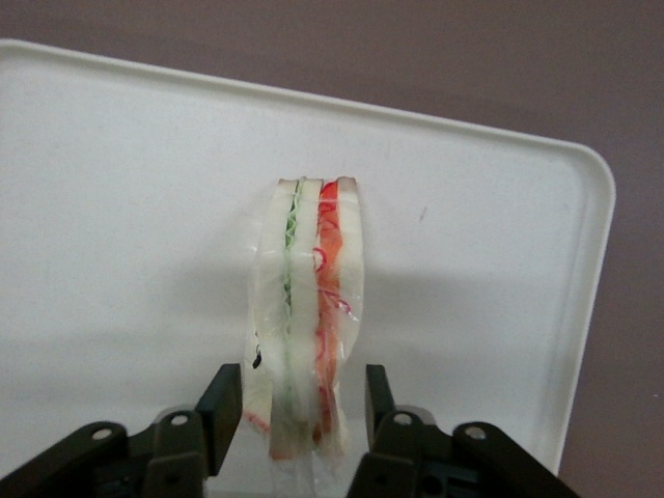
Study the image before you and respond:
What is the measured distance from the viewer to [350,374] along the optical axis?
25.3 cm

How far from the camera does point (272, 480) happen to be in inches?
9.95

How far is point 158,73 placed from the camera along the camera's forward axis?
0.715ft

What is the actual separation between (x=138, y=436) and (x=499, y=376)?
0.743 ft

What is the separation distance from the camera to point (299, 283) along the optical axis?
16.6 cm

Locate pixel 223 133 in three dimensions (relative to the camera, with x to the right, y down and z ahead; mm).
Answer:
(-64, -69, 229)

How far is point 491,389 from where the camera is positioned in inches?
10.50

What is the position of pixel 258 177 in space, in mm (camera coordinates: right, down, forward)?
(-44, -45, 234)

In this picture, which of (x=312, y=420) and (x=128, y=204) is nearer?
(x=312, y=420)

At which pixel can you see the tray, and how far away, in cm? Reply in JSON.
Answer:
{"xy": [125, 208], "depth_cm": 22.7}

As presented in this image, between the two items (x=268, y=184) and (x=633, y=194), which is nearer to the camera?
(x=268, y=184)

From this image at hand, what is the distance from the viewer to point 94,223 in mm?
226

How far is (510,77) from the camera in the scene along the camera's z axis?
24.6 cm

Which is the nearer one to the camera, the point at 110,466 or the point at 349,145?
the point at 110,466

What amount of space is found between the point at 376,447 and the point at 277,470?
0.282 feet

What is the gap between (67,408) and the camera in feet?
0.772

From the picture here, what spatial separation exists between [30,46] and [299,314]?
0.203m

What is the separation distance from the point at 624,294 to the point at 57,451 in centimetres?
31.7
